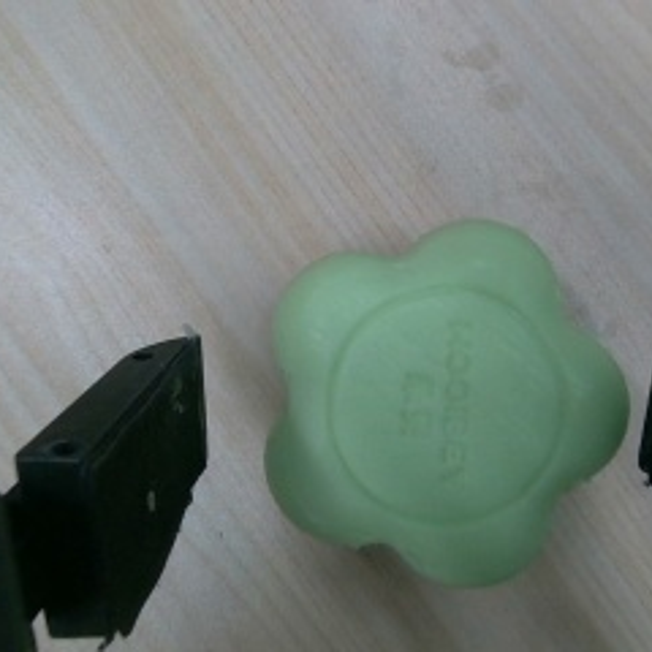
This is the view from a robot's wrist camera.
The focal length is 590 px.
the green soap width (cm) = 5.9
